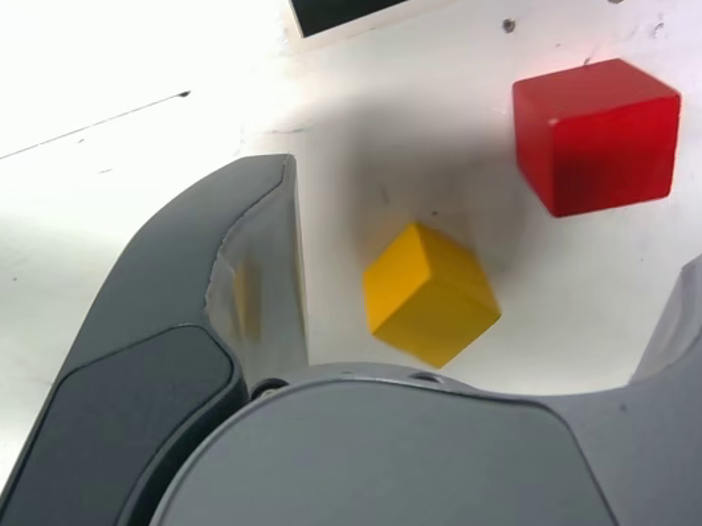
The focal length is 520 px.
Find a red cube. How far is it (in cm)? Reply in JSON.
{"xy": [598, 125], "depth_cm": 16.6}
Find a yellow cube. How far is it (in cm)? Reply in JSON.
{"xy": [427, 288], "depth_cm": 21.0}
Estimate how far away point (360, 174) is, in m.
0.225
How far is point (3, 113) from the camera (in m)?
0.215
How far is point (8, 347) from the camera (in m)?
0.292
